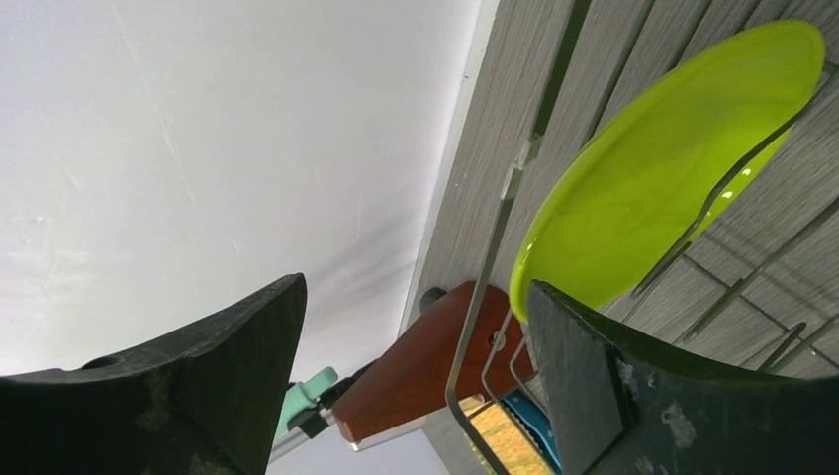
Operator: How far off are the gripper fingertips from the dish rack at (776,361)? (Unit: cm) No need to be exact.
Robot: 23 centimetres.
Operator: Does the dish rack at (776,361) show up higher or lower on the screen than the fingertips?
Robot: Lower.
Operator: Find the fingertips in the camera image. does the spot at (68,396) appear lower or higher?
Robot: Lower.
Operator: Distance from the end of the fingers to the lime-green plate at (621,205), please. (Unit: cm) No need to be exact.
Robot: 8 centimetres.
